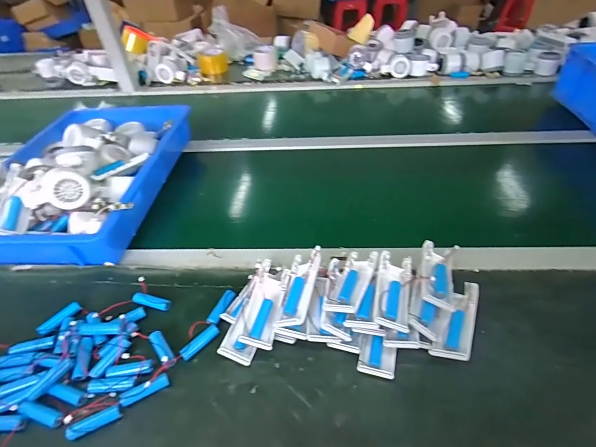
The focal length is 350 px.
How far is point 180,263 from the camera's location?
20.90 inches

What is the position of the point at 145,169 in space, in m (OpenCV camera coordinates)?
(-0.255, -0.091, 0.589)

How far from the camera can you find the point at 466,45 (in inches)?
39.36

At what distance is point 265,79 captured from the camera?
103.5 centimetres

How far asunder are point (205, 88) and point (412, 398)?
39.72 inches

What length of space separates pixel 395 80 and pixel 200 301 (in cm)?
83.3

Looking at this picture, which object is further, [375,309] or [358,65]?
[358,65]

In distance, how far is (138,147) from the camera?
0.680 metres

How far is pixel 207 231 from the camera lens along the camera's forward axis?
0.820 metres

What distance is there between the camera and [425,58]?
38.92 inches

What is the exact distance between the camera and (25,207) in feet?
1.663

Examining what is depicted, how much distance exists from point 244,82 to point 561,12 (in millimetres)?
1580

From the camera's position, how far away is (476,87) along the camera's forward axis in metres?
0.993

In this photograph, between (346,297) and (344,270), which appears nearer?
(346,297)

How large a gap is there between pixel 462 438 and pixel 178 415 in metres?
0.295

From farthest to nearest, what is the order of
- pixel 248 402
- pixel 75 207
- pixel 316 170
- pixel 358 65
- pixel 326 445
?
pixel 358 65 → pixel 316 170 → pixel 75 207 → pixel 248 402 → pixel 326 445

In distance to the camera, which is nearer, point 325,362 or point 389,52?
point 325,362

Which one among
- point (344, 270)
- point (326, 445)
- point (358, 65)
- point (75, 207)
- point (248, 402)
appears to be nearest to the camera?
point (326, 445)

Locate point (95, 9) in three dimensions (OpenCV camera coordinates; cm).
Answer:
(-51.4, -54.4, 90.0)

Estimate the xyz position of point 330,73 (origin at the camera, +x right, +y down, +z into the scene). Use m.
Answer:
(0.096, -0.430, 0.996)

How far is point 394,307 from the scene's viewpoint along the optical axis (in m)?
0.394

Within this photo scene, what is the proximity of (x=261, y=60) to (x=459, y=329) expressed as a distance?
102.2 centimetres

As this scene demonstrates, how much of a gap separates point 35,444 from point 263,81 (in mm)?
948
